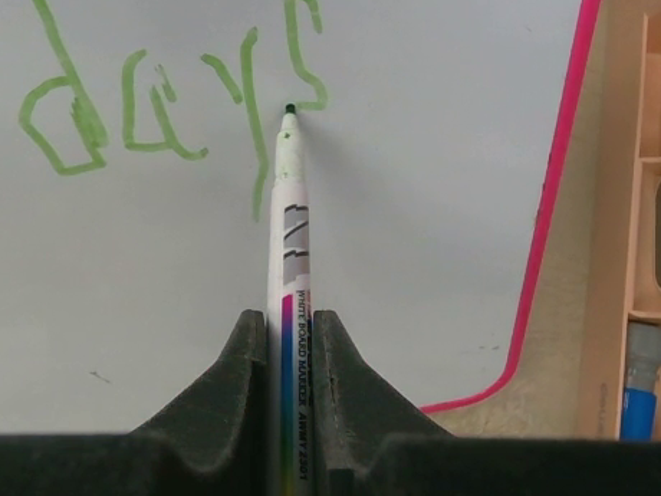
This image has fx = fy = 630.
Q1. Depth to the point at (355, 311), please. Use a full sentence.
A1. From where the picture was taken, the point at (355, 311) is about 25.3cm away.

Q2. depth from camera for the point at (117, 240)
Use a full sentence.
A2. The depth of the point at (117, 240) is 20.8cm.

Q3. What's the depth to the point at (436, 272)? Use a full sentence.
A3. The range from the camera to the point at (436, 272) is 24.7cm.

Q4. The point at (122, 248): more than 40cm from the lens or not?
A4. no

